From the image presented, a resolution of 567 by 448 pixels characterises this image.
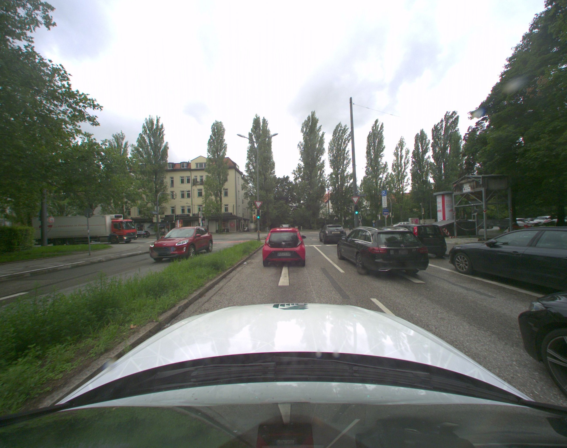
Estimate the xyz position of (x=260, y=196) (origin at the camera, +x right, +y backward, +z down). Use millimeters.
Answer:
(-6620, -51733, -6203)

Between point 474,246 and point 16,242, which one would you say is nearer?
point 474,246

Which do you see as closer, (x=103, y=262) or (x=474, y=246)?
(x=474, y=246)

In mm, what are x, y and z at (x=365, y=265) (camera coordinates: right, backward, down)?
(2264, -6172, 1218)

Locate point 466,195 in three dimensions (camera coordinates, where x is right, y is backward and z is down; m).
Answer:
(12.86, -15.24, -1.92)

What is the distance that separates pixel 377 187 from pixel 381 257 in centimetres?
5310

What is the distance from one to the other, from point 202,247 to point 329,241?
29.3 ft

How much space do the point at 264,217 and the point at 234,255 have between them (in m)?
48.8

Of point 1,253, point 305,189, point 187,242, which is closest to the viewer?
point 187,242

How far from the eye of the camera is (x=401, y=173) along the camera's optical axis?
185 feet

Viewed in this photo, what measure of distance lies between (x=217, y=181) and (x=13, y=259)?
133 ft

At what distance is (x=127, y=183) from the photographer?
633 inches

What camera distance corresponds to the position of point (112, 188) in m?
12.9

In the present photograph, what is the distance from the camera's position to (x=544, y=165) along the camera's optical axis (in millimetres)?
11345

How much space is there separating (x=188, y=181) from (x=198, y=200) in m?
12.2

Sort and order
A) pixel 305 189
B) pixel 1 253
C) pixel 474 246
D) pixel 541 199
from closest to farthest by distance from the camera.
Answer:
1. pixel 474 246
2. pixel 1 253
3. pixel 541 199
4. pixel 305 189

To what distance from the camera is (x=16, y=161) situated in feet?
34.9

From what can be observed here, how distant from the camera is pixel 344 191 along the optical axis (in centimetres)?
5734

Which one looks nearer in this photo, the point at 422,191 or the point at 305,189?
the point at 305,189

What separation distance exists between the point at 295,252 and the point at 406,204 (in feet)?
196

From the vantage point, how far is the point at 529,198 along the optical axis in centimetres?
2200

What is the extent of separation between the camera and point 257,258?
9.74 metres

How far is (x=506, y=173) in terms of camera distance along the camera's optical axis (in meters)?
15.4
